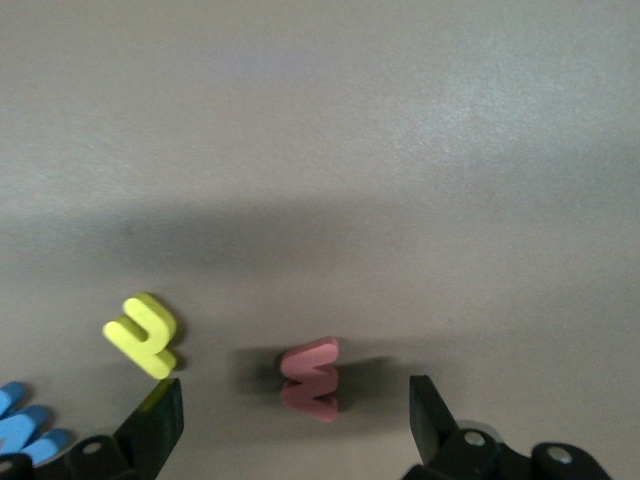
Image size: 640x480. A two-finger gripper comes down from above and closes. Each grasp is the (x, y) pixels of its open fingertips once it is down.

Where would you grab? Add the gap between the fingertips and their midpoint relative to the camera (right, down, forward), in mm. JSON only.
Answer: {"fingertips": [[122, 370], [184, 295]], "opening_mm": 47, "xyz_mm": [-74, 40, 169]}

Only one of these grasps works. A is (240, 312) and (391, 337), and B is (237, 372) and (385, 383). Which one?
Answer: B

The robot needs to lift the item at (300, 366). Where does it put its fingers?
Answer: [[258, 374], [364, 377]]

